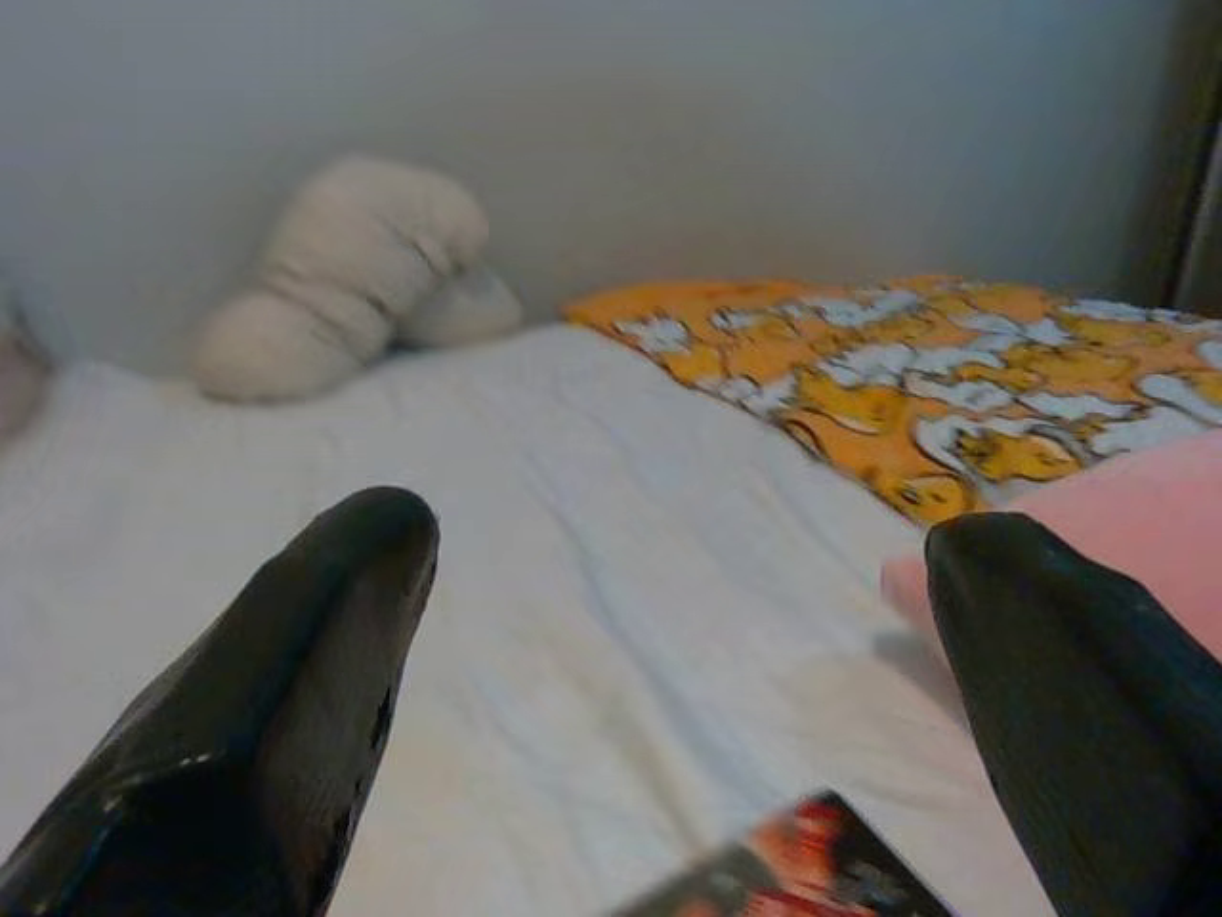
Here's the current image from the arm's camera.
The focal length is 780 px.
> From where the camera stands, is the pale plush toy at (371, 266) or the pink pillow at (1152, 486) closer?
The pink pillow.
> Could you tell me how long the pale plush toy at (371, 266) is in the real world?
About 14.4 in.
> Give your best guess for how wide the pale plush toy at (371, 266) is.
About 9.1 in.
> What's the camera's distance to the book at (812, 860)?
About 12.3 in.
